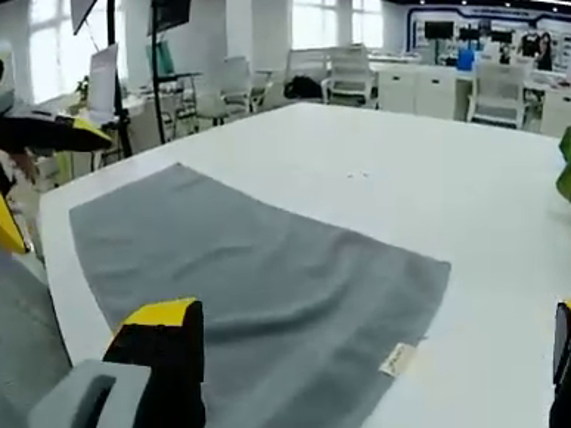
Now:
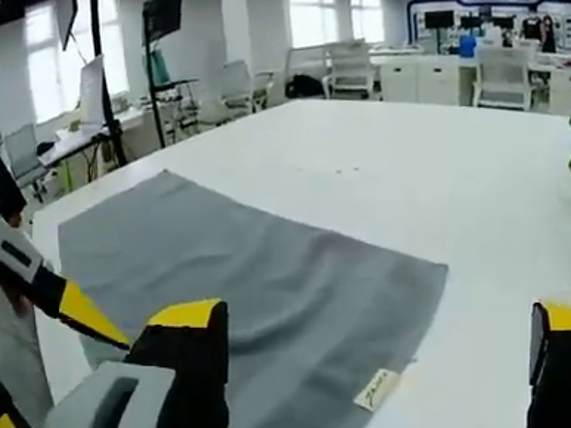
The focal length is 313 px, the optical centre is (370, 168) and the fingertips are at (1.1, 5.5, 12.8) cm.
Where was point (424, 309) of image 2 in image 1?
[431, 297]
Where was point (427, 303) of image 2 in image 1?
[434, 293]
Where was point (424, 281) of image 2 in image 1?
[429, 275]
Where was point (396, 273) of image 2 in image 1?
[406, 268]
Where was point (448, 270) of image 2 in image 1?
[451, 267]
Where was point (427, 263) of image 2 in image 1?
[432, 260]
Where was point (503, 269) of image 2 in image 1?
[497, 269]
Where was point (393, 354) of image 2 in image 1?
[407, 333]
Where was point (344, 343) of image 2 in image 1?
[367, 323]
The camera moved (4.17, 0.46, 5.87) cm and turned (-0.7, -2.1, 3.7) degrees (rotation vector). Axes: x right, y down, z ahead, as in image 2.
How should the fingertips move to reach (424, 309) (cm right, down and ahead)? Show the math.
In image 1: (431, 297)
Lens distortion: too large to triangulate
Depth by eye: about 27.7 cm
Right of the camera: about 5.2 cm
Down from the camera: about 13.5 cm
From the fingertips = (right, down, depth) - fingertips = (5.2, 13.5, 27.7) - (1.1, 5.5, 12.8) = (4.1, 8.0, 14.9) cm
Between the fingers? no
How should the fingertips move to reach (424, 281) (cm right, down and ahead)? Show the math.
In image 1: (429, 275)
Lens distortion: too large to triangulate
Depth by eye: about 31.3 cm
Right of the camera: about 5.7 cm
Down from the camera: about 11.9 cm
From the fingertips = (right, down, depth) - fingertips = (5.7, 11.9, 31.3) - (1.1, 5.5, 12.8) = (4.6, 6.4, 18.5) cm
Between the fingers? no
